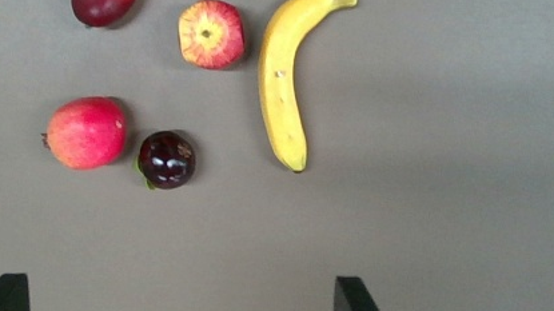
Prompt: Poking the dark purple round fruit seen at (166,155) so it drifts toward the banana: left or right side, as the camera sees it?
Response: left

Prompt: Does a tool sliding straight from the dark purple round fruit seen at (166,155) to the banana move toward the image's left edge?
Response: no

